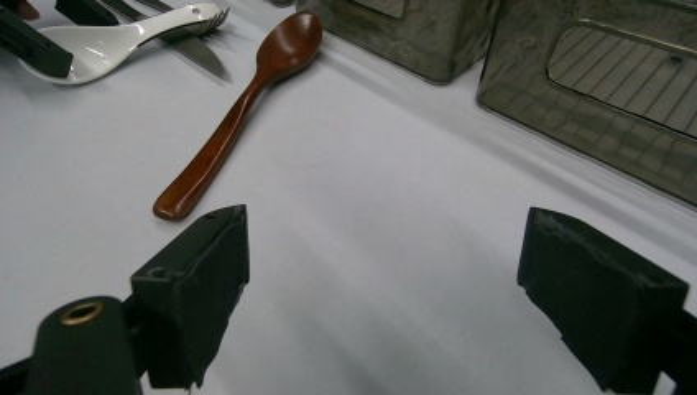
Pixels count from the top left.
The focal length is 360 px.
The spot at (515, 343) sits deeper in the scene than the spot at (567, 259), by forty-six millimetres.
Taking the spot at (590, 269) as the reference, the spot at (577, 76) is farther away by one hundred fifty-six millimetres.
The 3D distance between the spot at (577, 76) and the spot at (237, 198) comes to two hundred twenty-two millimetres.
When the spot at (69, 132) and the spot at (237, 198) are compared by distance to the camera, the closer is the spot at (237, 198).
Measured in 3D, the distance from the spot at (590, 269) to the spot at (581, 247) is five millimetres.
